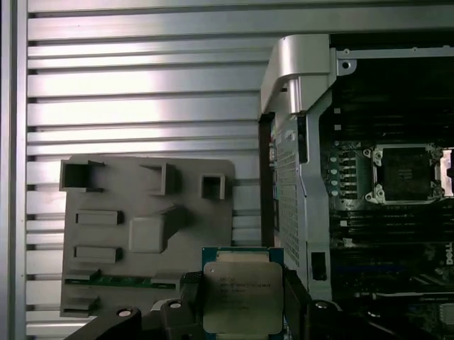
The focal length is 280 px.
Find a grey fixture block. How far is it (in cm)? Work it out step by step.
Pixel: (84, 253)
Edges: (75, 253), (119, 256)
Apparent size = sqrt((119 - 75)^2 + (256 - 253)^2) = 44 px
Actual size: about 5.7 cm
Distance from the camera = focal length * actual size / apparent size = 280 * 5.7 / 44 = 36.3 cm
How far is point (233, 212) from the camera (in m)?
0.372
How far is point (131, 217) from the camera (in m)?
0.366
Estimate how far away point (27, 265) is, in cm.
37.1
